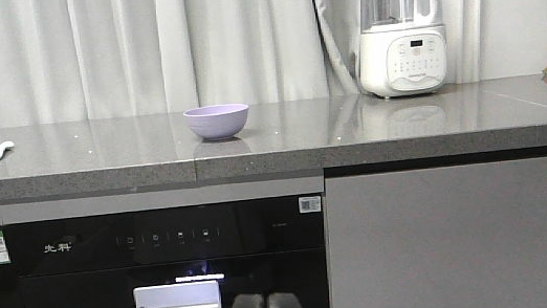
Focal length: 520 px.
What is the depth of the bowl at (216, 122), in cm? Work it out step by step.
Actual size ≈ 11.2 cm
Edge pixels: (189, 125), (245, 119)
Apparent size = √((245 - 189)² + (125 - 119)²) = 56 px
Distance = focal length × actual size / apparent size = 520 × 11.2 / 56 = 104.0 cm
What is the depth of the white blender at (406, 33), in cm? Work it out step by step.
Actual size ≈ 20.1 cm
Edge pixels: (362, 33), (444, 33)
Apparent size = 444 - 362 = 82 px
Distance = focal length × actual size / apparent size = 520 × 20.1 / 82 = 127.5 cm
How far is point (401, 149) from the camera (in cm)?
91.6
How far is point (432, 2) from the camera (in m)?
1.326
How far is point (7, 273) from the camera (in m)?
0.997
